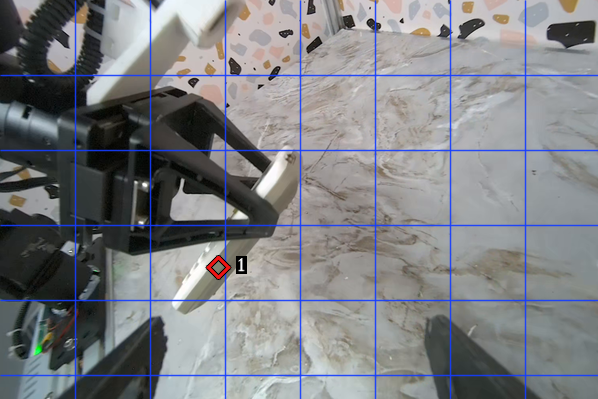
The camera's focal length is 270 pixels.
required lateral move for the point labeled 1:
Left
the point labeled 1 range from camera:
173 millimeters
